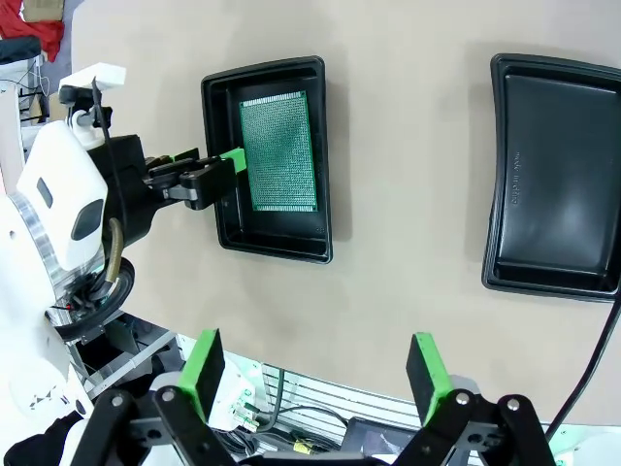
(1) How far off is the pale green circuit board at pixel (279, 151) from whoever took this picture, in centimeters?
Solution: 34.2 centimeters
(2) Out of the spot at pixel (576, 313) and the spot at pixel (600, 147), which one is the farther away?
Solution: The spot at pixel (576, 313)
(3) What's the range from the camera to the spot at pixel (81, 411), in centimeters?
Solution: 151.6 centimeters
